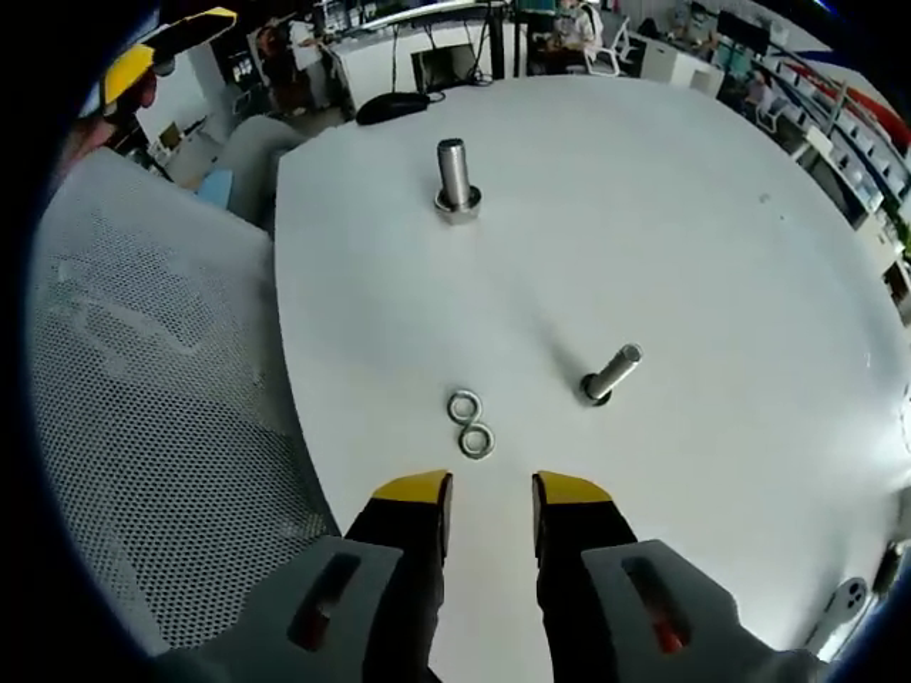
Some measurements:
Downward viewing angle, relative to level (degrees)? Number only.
64
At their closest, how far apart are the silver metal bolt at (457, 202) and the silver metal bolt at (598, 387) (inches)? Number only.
5.5
